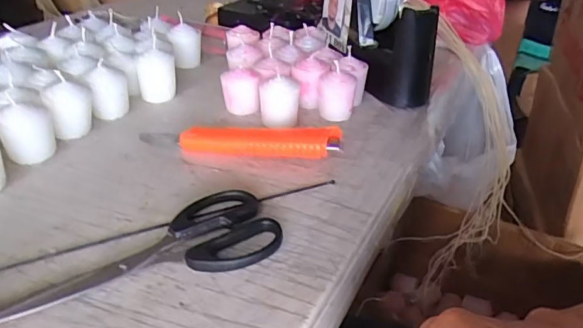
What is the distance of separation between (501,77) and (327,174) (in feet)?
1.550

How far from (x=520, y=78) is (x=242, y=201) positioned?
60.75 inches

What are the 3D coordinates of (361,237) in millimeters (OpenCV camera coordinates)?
(51, 52, 356)

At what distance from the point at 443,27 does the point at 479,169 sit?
0.698 feet

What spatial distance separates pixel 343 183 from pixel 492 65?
1.542ft

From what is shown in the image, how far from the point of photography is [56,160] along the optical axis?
437 mm

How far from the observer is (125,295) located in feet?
1.003

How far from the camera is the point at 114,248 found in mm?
334

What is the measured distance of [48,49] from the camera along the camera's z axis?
553 millimetres

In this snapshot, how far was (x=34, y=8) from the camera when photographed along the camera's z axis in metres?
2.448

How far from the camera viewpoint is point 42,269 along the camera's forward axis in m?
0.323

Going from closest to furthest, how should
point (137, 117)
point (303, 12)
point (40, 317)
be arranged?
1. point (40, 317)
2. point (137, 117)
3. point (303, 12)

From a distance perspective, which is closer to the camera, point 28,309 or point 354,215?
point 28,309

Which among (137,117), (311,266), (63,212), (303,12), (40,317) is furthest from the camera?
(303,12)

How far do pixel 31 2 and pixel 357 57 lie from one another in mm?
2365

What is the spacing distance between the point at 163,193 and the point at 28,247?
9.2 centimetres

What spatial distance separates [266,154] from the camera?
0.430 metres

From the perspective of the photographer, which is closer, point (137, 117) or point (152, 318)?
point (152, 318)

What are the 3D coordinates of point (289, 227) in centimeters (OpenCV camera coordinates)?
(0.0, 4.5, 35.9)

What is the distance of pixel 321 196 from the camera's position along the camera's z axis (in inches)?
15.38

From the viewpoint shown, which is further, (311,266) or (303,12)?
(303,12)

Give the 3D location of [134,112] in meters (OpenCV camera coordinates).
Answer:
(-0.155, -0.051, 0.518)

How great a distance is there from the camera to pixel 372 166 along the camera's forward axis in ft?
1.431
